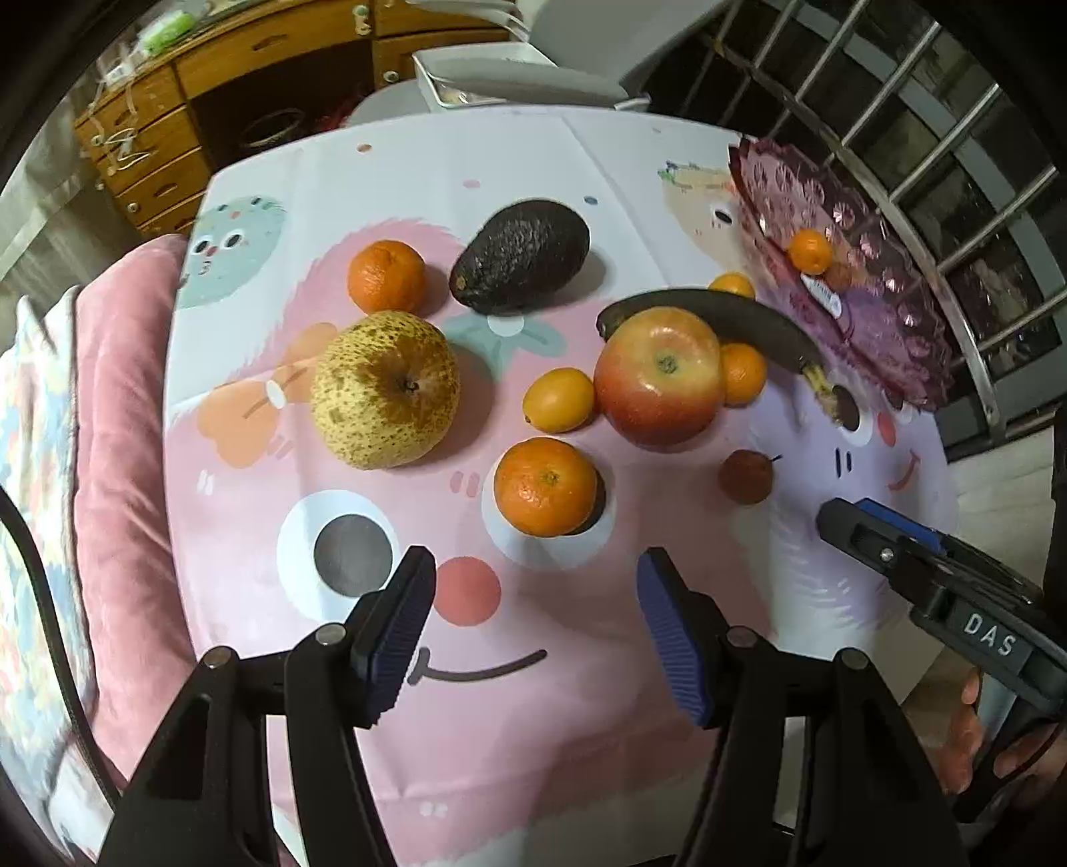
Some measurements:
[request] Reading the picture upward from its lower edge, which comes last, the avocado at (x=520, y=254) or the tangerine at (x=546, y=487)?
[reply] The avocado.
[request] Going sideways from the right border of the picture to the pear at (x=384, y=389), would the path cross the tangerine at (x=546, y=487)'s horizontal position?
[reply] Yes.
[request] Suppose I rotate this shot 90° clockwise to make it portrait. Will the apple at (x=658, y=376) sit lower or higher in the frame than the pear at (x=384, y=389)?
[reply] Lower.
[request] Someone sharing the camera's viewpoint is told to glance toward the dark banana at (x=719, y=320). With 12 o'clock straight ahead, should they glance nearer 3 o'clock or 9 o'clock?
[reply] 3 o'clock.
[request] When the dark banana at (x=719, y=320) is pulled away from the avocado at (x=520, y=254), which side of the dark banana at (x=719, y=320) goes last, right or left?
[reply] Left.
